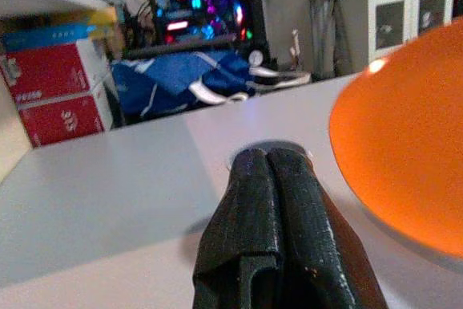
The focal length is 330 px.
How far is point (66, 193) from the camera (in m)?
0.468
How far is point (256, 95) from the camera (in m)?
0.836
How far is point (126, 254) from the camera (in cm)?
32.4
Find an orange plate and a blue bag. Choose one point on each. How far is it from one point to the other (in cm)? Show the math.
Orange plate: at (433, 163), depth ≈ 26.7 cm
Blue bag: at (166, 83), depth ≈ 78.6 cm
Gap in the image plane ≈ 37.1 cm
Depth gap = 78.6 - 26.7 = 51.9 cm
Total distance = √(gap in the image plane² + depth gap²) = √(37.1² + 51.9²) = 63.8 cm
